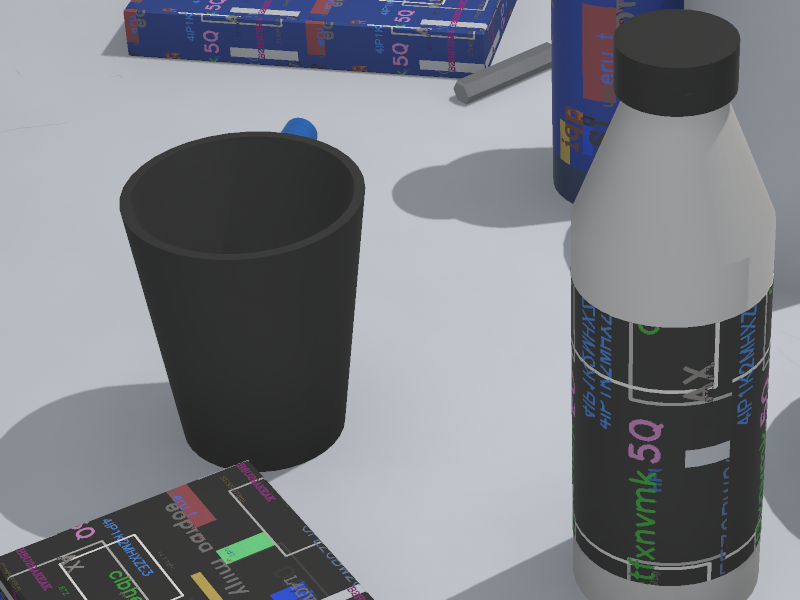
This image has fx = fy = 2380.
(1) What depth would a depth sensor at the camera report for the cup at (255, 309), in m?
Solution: 0.658m
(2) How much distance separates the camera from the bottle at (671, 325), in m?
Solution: 0.580m
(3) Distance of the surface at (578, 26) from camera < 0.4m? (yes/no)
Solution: no
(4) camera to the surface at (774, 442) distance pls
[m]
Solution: 0.700m
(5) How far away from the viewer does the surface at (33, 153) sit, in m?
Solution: 0.862m
